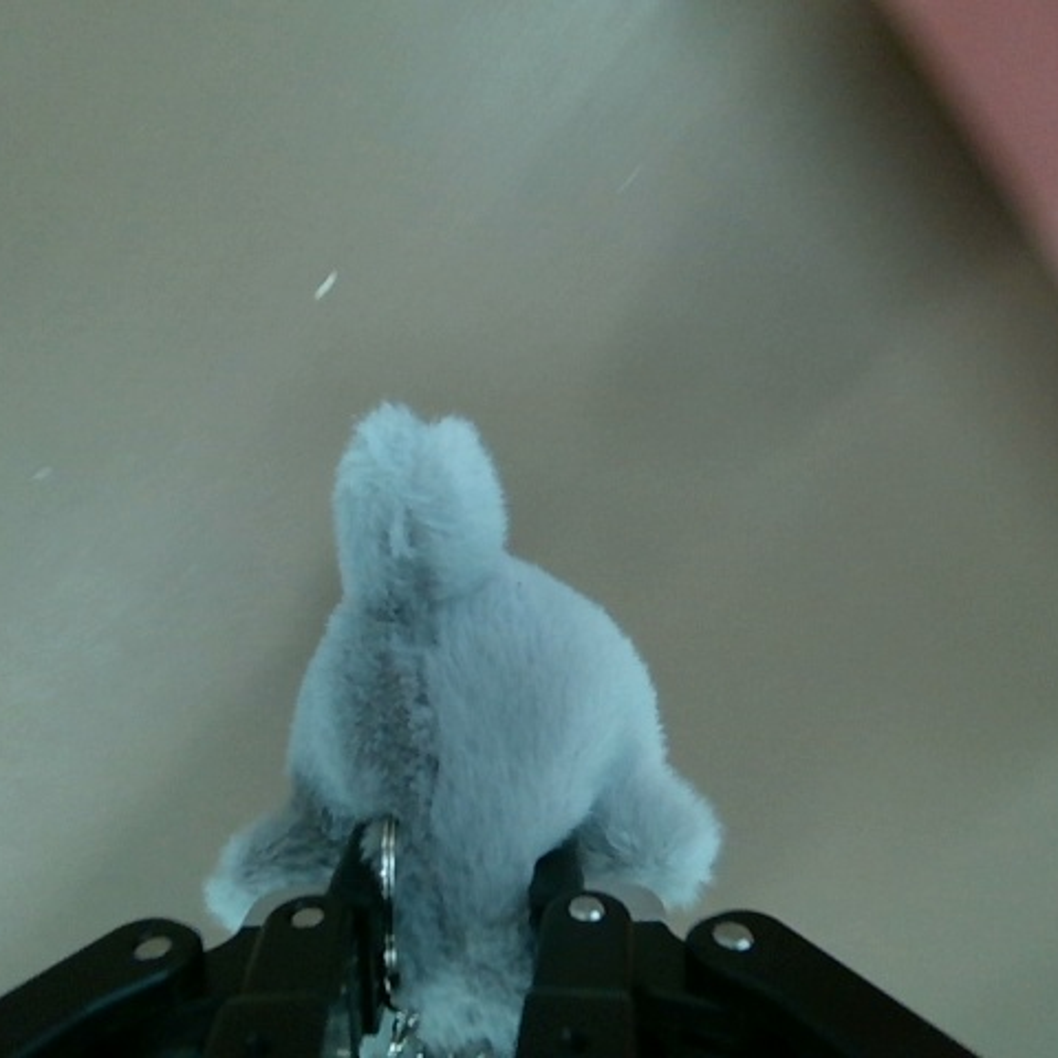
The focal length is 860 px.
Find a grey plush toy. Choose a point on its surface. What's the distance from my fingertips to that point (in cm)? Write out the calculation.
Where the fingertips would meet: at (466, 843), depth: about 16.4 cm
Grey plush toy: at (463, 686), depth: about 13.5 cm
Forward = object depth - fingertip depth = 13.5 - 16.4 = -2.9 cm
Right of the fingertips: about 0.2 cm
Down from the fingertips: about -3.5 cm
Total distance = sqrt(forward^2 + right^2 + down^2) = sqrt((-2.9)^2 + 0.2^2 + (-3.5)^2) = 4.5 cm
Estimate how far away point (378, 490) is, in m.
0.154
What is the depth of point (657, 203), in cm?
30.0
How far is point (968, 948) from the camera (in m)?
0.412
